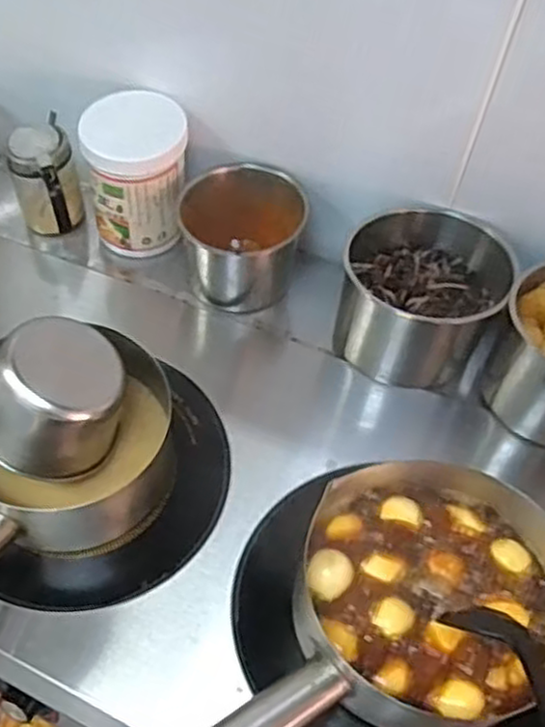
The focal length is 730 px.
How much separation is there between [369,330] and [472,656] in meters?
0.342

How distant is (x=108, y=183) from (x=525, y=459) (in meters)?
0.530

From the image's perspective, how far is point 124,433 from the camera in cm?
68.8

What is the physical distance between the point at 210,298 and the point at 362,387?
20.0 cm

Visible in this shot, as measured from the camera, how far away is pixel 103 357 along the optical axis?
0.629m

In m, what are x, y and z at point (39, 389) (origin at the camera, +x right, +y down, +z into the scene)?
(-0.201, 0.024, 0.601)

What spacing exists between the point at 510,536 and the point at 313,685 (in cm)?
22.5

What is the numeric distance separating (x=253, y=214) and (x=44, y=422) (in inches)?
14.15

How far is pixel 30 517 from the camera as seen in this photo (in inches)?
23.58

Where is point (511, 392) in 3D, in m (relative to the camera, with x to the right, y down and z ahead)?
(0.224, 0.034, 0.760)

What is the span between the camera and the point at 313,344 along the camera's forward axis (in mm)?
889

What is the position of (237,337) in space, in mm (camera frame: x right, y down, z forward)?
(-49, -27, 915)

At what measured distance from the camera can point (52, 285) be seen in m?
0.943

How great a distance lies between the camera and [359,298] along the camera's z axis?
30.13 inches

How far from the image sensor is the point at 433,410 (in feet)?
2.852

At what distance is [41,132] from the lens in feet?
2.775

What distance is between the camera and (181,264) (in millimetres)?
906
